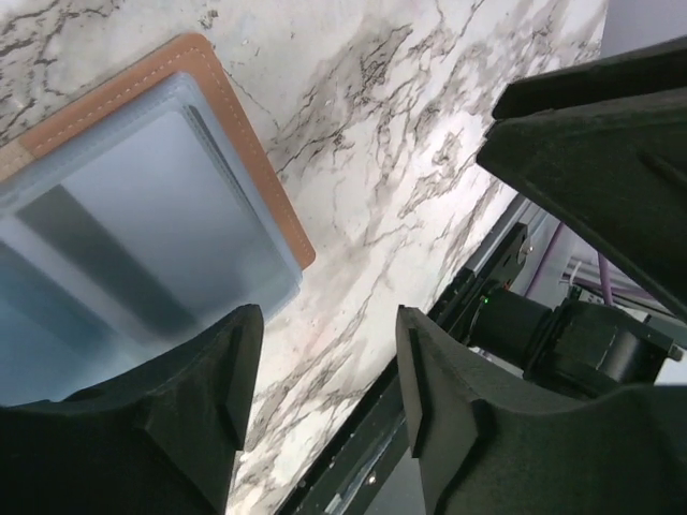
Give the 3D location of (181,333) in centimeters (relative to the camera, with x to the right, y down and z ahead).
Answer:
(-5.9, 2.5, 15.0)

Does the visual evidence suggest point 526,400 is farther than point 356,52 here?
No

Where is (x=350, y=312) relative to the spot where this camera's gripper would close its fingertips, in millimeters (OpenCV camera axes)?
(9, 11, 104)

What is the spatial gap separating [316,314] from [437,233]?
119mm

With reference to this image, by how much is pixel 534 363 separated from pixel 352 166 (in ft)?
0.797

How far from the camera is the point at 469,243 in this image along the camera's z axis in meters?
0.352

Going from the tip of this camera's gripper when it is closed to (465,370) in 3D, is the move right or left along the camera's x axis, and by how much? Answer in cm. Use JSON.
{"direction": "right", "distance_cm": 3.1}

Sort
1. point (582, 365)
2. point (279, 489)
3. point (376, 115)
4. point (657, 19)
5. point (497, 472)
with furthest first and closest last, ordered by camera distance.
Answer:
point (657, 19), point (582, 365), point (279, 489), point (376, 115), point (497, 472)

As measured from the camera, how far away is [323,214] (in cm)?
20.3

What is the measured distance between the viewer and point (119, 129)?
0.112 m

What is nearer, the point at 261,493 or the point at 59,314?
the point at 59,314

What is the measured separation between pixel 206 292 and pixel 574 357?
0.944 ft

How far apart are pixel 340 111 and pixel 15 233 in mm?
129

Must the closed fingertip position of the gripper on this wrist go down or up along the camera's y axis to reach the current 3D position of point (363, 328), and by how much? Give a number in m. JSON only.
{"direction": "down", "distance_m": 0.024}

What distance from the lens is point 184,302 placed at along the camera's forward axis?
0.475 ft

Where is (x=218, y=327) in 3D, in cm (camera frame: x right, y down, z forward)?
(-3.6, 1.8, 11.7)

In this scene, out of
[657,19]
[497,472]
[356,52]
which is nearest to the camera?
[497,472]

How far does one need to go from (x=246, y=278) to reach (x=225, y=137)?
0.053 m

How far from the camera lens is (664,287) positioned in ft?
0.337

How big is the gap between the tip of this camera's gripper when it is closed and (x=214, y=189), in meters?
0.057

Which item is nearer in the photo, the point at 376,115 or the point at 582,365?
the point at 376,115

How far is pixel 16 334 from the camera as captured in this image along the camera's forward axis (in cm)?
11.2

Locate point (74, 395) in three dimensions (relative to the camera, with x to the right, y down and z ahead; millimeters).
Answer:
(-46, 23, 71)

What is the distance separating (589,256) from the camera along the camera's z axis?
0.648 metres

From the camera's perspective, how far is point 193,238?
136mm

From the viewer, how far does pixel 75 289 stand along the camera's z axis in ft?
0.389

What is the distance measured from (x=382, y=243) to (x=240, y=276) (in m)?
0.114
